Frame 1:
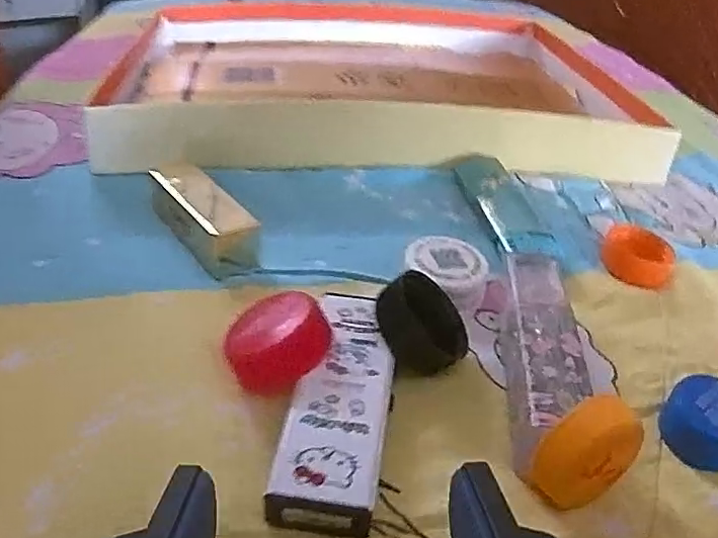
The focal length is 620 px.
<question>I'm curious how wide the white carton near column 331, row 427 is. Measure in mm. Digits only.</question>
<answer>24</answer>
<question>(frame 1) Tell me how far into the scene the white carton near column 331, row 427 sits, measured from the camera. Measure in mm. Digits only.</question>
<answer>149</answer>
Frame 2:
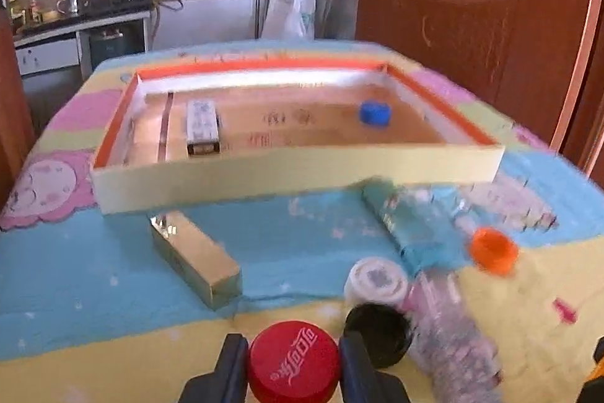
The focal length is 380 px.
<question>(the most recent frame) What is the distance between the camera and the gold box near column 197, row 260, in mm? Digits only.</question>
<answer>175</answer>
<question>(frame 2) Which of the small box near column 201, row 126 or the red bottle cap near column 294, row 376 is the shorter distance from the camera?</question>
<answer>red bottle cap</answer>
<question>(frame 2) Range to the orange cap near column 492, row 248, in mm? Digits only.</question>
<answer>210</answer>
